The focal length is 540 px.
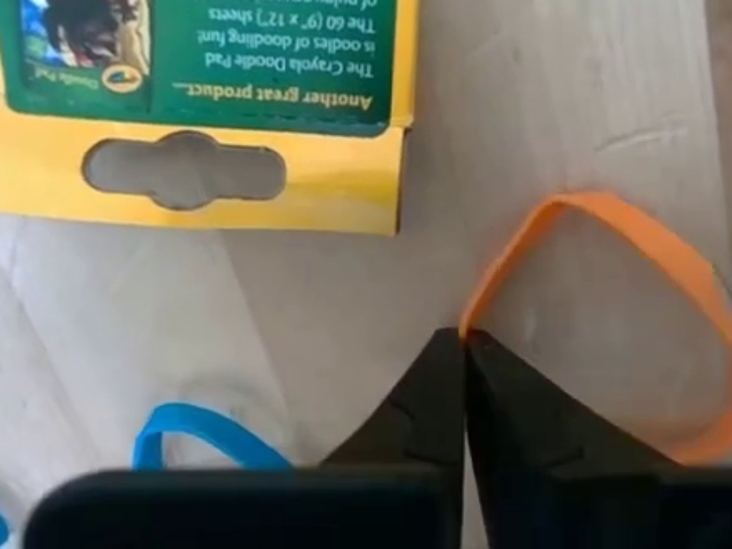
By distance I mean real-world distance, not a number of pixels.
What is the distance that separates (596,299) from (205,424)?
0.270ft

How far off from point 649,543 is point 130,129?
8.7 centimetres

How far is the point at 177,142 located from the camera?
0.290 feet

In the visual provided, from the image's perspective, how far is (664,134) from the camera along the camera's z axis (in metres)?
0.09

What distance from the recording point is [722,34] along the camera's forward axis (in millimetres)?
80

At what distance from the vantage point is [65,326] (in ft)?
0.39

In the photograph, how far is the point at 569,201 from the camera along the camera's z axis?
0.09m

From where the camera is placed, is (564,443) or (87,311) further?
(87,311)

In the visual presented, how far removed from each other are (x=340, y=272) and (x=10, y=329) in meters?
0.07

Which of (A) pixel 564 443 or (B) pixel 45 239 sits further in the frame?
(B) pixel 45 239

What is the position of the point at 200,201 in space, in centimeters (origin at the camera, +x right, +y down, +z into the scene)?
(-2.6, -1.2, 9.0)

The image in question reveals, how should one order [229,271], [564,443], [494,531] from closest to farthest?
[564,443], [494,531], [229,271]

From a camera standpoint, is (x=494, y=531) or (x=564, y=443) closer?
(x=564, y=443)

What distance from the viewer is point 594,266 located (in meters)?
0.10

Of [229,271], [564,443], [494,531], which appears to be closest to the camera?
[564,443]

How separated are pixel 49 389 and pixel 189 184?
0.215ft

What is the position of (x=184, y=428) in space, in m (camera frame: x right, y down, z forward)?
(-0.037, 0.032, 0.116)

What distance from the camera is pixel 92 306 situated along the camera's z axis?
0.12m

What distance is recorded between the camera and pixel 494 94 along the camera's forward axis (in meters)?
0.09

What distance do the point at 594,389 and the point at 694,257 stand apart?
32 millimetres

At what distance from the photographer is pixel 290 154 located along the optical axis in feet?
0.28

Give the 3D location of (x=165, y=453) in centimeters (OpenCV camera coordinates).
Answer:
(-4.4, 4.0, 12.5)

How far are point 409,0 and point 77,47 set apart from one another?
51 millimetres
